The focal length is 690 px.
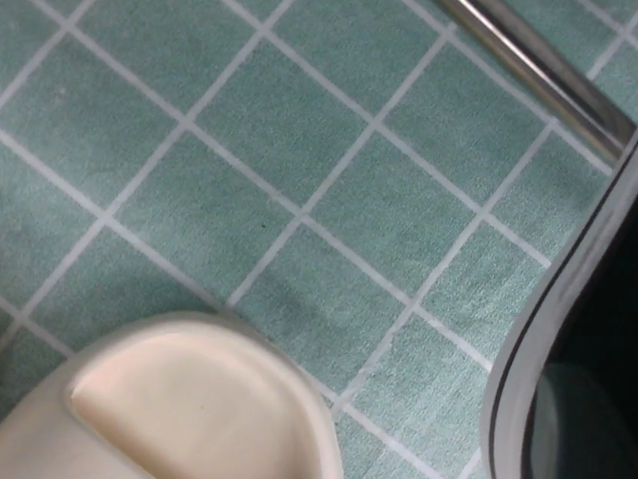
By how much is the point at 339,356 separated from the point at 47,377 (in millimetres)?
90

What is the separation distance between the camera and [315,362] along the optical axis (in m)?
0.228

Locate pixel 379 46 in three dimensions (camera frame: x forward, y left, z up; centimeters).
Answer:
(23.7, -2.1, 6.6)

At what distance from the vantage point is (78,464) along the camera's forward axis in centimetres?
17.4

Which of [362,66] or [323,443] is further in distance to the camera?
[362,66]

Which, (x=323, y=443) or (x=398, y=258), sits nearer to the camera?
(x=323, y=443)

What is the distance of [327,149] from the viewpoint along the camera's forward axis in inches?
9.19

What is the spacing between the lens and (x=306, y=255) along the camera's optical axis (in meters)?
0.230

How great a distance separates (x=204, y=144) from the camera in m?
0.230

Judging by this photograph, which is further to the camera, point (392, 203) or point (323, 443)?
point (392, 203)

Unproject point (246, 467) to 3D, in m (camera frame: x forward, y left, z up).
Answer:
(0.212, 0.022, -0.070)

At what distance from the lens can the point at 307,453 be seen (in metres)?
0.210

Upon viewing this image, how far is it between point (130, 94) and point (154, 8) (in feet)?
0.097

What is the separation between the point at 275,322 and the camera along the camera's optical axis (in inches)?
8.97

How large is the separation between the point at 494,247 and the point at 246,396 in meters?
0.097

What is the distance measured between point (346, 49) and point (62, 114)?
95mm

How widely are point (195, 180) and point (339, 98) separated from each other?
0.182 ft

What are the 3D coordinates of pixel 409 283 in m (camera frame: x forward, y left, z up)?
(0.233, -0.031, -0.015)

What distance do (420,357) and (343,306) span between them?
0.103ft

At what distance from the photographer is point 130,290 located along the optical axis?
0.226 metres

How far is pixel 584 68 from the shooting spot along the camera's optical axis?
9.58 inches
